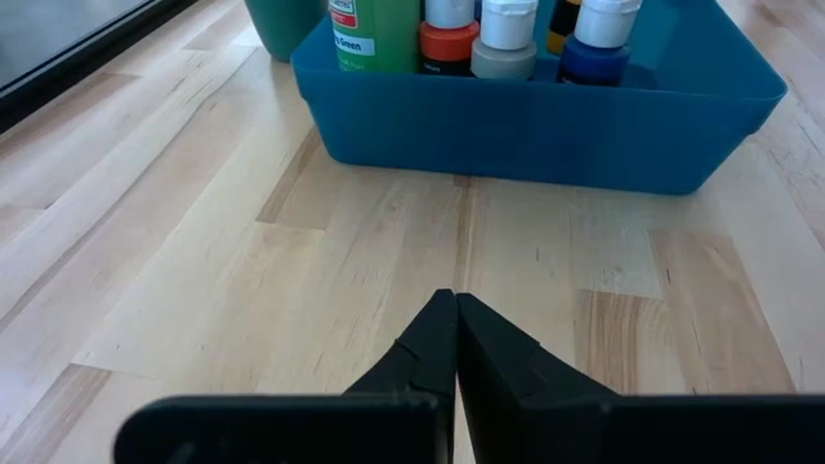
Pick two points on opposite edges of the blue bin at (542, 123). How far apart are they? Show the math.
Real span ≈ 23.7 cm
Edge pixels: (303, 97), (783, 97)
Span in pixels = 783 − 303 = 480 px
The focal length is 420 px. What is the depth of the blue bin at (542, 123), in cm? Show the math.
Distance = focal length × real span / span in pixels = 420 × 23.7 / 480 = 20.7 cm
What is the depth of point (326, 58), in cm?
24.8
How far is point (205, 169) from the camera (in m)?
0.276
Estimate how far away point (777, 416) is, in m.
0.035
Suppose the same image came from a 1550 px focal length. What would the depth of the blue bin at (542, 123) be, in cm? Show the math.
Distance = focal length × real span / span in pixels = 1550 × 23.7 / 480 = 76.5 cm
